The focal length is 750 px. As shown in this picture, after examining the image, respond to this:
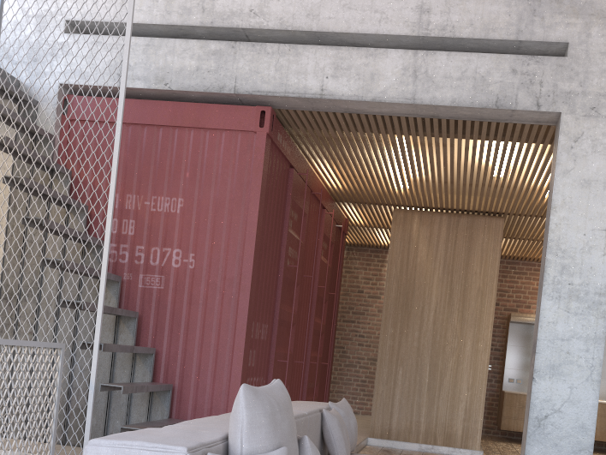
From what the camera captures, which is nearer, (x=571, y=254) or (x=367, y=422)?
(x=571, y=254)

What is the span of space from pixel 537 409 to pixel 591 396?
17.0 inches

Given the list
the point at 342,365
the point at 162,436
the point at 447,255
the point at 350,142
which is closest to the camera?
the point at 162,436

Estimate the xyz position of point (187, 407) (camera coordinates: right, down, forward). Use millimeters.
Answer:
(-1009, 1551, 6443)

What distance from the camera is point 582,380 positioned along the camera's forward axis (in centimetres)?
572

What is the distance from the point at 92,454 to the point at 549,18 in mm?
5404

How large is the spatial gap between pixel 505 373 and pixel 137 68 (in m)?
8.71

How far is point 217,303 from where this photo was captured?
6.57m

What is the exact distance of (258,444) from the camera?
2.44m

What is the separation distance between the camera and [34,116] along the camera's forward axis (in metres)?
7.08

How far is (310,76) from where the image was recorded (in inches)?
261

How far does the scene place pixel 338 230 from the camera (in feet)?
35.8

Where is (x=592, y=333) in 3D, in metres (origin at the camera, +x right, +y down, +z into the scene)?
(2.29, 0.82, 5.78)

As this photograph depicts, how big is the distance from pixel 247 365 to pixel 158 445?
4498 mm

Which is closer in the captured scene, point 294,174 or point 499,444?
point 294,174

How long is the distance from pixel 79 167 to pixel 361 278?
7919mm

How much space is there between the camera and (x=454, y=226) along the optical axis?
396 inches

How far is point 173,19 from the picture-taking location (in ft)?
22.9

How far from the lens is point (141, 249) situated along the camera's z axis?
6.78m

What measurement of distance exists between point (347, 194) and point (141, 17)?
3854 millimetres

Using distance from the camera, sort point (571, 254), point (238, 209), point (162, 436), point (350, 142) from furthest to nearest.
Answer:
point (350, 142) > point (238, 209) > point (571, 254) > point (162, 436)

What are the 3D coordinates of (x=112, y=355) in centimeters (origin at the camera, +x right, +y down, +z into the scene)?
(-165, 110, 653)

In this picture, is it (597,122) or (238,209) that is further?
(238,209)
